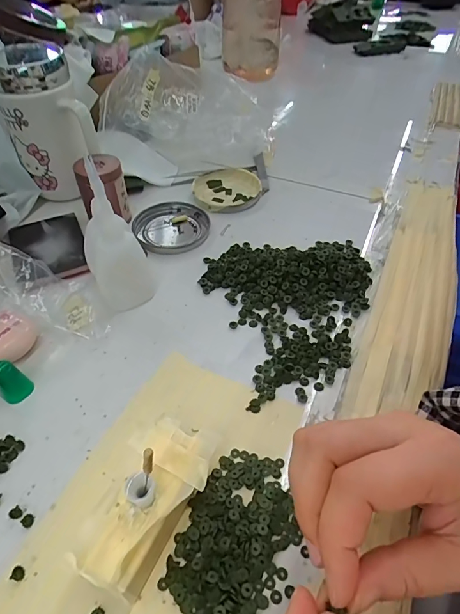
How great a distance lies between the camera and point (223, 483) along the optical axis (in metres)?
0.235

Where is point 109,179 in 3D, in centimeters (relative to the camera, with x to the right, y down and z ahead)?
(-11.8, -12.5, 38.0)

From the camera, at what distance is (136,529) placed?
0.631 ft

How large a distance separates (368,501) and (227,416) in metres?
0.133

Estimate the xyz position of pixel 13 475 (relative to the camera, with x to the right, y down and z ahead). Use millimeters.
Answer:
(-135, 104, 240)

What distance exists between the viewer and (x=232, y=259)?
1.225ft

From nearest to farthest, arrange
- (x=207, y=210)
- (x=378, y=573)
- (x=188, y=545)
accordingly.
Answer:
(x=378, y=573), (x=188, y=545), (x=207, y=210)

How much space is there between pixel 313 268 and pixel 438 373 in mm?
131

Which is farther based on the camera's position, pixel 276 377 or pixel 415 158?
pixel 415 158

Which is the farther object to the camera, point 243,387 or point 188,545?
point 243,387

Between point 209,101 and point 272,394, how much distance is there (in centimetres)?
40.7

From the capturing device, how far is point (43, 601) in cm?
19.9

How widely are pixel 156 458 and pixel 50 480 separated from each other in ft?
0.255

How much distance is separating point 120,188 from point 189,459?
28.5cm

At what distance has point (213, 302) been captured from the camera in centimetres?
34.1

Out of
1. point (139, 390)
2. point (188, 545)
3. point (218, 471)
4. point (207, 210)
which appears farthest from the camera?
point (207, 210)

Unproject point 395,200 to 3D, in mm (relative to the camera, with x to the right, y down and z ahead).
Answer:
(192, -123, 449)

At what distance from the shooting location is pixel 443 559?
0.157 metres

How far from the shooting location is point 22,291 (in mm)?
306

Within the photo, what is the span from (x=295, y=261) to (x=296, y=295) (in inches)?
1.35

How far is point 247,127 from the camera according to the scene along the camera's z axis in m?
0.522

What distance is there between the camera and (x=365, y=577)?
14.9cm

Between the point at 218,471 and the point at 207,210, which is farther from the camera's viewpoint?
the point at 207,210
